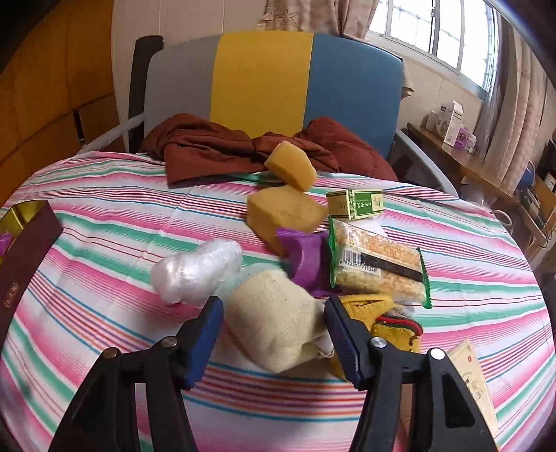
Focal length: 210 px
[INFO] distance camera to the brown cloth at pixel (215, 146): 0.286 meters
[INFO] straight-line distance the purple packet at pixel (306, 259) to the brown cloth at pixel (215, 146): 0.226 meters
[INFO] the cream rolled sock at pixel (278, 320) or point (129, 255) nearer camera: the cream rolled sock at pixel (278, 320)
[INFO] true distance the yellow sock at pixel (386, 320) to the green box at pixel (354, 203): 0.131 meters
